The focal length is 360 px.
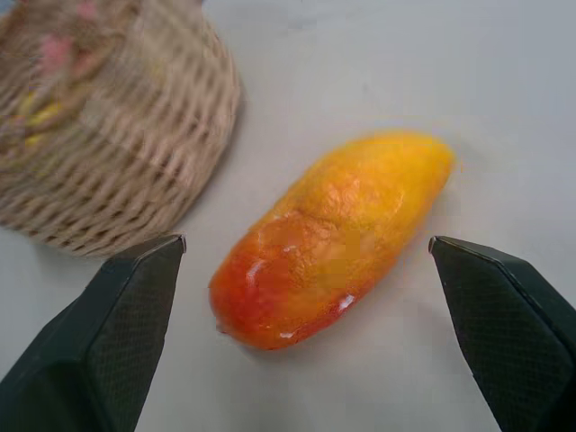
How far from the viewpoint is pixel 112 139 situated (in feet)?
0.60

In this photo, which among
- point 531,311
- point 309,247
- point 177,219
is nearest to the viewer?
point 531,311

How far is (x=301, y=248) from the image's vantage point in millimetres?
131

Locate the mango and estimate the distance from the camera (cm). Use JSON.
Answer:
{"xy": [333, 238], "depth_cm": 12.8}

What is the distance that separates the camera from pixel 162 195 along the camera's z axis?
0.698 feet

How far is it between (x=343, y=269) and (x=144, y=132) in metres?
0.13

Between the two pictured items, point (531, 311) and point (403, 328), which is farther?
point (403, 328)

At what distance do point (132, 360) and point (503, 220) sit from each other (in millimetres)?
135

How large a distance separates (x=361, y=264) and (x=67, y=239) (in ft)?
0.62

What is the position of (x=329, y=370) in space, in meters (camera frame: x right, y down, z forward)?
(0.019, 0.062, 0.143)

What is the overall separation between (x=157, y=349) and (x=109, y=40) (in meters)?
0.15

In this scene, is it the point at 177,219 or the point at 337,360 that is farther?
the point at 177,219

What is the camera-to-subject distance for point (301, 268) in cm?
12.9

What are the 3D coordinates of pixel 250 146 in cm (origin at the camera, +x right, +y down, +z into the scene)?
(-2.2, -4.6, 23.5)

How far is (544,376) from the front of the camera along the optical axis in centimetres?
6.0

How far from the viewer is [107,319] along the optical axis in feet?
0.20

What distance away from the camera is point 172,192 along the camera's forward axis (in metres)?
0.21

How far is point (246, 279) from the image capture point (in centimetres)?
13.6
